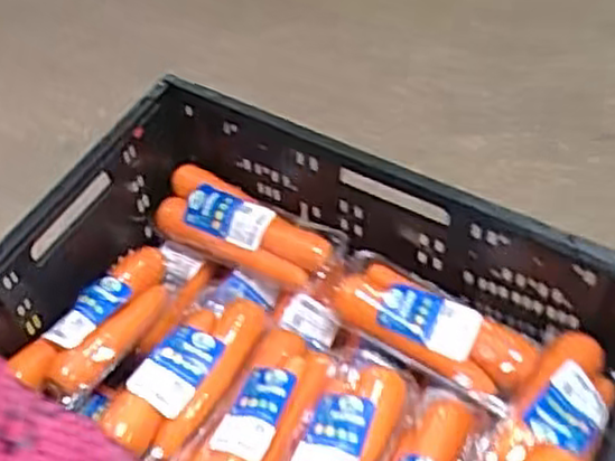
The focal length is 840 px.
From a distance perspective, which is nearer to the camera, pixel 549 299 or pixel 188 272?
pixel 549 299

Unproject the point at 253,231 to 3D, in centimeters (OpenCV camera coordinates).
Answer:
(-6.1, 0.1, 95.3)

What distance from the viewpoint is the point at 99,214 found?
99.9 centimetres

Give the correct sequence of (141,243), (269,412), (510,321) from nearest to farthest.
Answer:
(269,412) → (510,321) → (141,243)

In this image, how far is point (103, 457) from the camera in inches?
19.15

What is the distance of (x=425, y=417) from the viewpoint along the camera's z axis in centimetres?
84.7

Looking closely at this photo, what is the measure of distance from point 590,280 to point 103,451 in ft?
1.644

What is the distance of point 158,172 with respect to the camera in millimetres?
997

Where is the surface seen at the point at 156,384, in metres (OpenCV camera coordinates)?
(-0.155, 0.158, 0.857)

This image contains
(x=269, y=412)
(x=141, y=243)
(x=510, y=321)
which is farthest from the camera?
(x=141, y=243)

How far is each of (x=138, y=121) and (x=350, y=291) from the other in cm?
29.5

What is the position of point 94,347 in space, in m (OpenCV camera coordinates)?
(-0.223, 0.122, 0.876)

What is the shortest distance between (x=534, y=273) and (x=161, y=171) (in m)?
0.447

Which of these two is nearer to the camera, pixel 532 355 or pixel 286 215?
pixel 532 355

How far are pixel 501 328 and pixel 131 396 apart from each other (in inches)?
15.15

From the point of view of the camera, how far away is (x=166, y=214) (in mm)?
999

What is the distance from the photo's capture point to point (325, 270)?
3.022ft

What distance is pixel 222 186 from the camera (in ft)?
3.256

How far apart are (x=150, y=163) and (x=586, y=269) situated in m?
0.503

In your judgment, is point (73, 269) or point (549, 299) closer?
point (549, 299)

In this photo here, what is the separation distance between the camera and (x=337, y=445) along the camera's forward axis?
79.8 centimetres

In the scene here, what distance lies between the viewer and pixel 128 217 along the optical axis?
100.6cm
